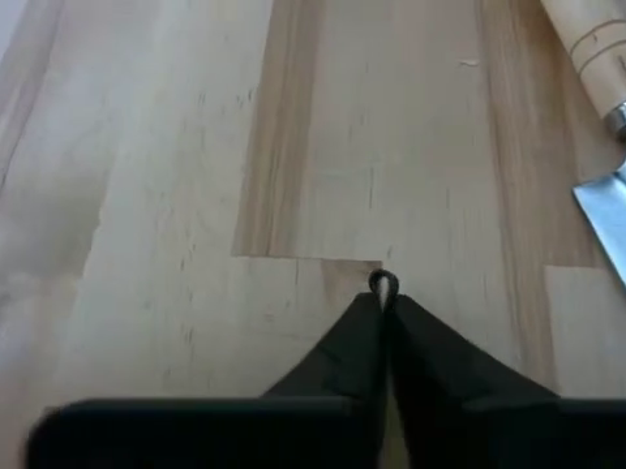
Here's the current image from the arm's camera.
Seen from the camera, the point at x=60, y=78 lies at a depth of 158 mm.
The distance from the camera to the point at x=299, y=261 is 119 mm.
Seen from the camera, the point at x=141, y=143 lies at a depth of 142 mm.
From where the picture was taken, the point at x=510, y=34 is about 136 mm away.
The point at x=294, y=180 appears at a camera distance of 129 mm.
